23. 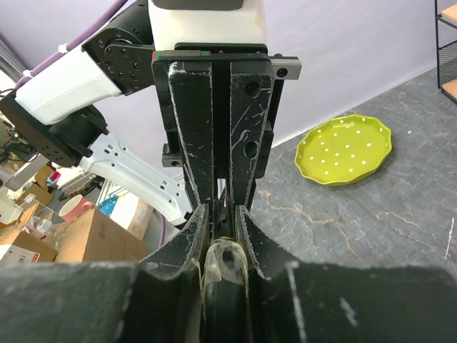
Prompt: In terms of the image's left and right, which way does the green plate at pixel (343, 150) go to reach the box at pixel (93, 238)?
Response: left

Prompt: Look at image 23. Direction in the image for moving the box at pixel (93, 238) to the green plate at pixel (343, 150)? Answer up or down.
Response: up

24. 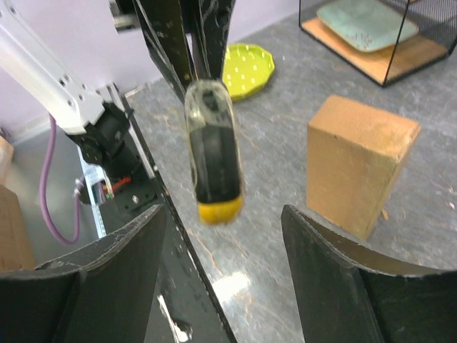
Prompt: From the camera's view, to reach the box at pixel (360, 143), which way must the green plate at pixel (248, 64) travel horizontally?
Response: right

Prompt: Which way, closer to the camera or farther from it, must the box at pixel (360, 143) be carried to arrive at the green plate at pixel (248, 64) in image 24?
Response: farther

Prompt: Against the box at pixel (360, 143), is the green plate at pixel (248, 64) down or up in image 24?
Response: up

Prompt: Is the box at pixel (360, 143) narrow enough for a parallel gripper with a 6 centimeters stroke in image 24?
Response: no

